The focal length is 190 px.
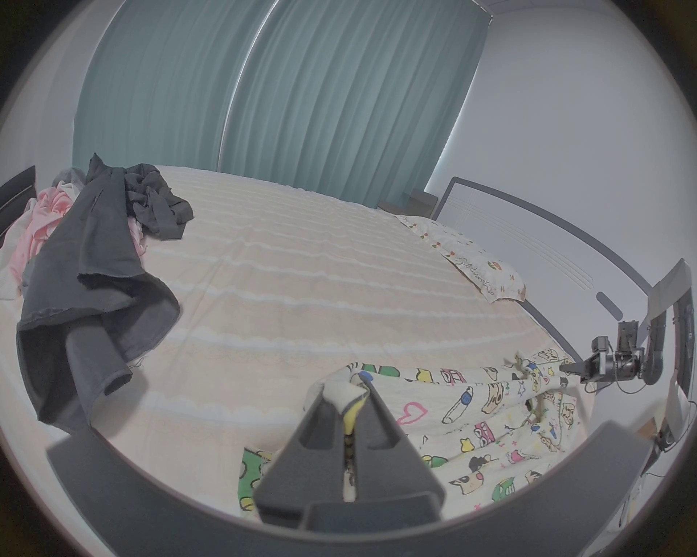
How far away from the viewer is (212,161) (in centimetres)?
100.5

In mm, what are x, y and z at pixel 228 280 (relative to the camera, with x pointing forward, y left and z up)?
(247, 173, -2)

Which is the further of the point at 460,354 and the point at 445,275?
the point at 445,275

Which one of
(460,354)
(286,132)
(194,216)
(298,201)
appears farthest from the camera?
(286,132)

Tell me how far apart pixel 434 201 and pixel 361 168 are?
64.7 centimetres

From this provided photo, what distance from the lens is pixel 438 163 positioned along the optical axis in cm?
142.6

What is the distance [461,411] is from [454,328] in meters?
0.262

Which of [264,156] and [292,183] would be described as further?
[292,183]

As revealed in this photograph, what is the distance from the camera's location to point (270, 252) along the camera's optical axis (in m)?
0.350

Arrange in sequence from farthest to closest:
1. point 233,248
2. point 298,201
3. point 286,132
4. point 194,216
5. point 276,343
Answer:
point 286,132
point 298,201
point 194,216
point 233,248
point 276,343

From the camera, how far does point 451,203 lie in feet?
4.061

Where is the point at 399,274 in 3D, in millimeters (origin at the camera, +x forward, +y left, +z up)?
(466, -131, 11)

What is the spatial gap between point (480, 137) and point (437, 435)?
5.611ft

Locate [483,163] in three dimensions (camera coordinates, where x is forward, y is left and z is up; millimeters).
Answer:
(996, -945, 801)

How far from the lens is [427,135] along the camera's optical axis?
1.268 m

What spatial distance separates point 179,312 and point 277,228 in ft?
1.082

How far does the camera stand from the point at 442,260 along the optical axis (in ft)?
2.384

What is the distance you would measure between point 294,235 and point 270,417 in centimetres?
39.9

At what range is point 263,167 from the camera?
1.158 metres

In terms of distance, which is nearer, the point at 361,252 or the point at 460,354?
the point at 460,354

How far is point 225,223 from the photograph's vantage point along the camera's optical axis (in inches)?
15.22

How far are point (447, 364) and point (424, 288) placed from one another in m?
0.226

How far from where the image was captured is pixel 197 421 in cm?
10.3
